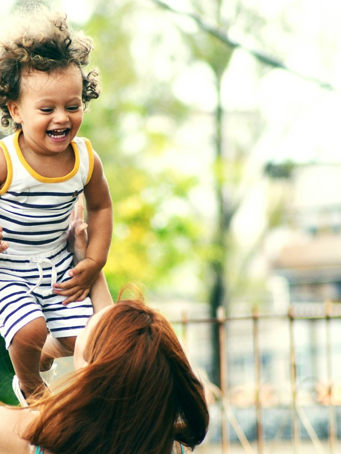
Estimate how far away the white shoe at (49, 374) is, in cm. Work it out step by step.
Edge pixels: (41, 378), (56, 366)
True size across the line of sight ≈ 4.3 cm
Size in pixels = sqrt((56 - 41)^2 + (378 - 366)^2) = 19 px
Focal length ≈ 2110 px
Distance from the camera = focal length * true size / size in pixels = 2110 * 4.3 / 19 = 477.5 cm
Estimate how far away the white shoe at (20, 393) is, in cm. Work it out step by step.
Edge pixels: (13, 376), (24, 407)
True size across the line of sight ≈ 7.0 cm
Size in pixels = sqrt((24 - 13)^2 + (407 - 376)^2) = 33 px
Distance from the camera = focal length * true size / size in pixels = 2110 * 7.0 / 33 = 447.6 cm
